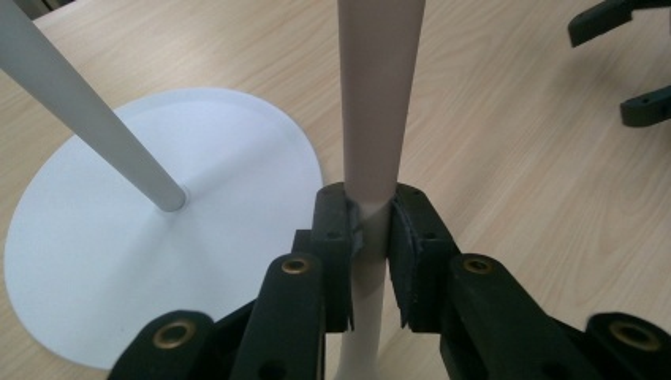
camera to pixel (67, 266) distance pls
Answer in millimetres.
208 mm
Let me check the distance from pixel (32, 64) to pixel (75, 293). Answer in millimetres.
142 mm
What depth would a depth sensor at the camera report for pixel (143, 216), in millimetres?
225 mm
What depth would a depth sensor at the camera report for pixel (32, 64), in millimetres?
119 mm
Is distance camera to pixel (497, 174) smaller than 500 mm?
yes
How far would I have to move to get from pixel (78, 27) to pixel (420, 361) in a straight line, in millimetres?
422 mm
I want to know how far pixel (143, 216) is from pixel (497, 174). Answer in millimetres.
248 mm
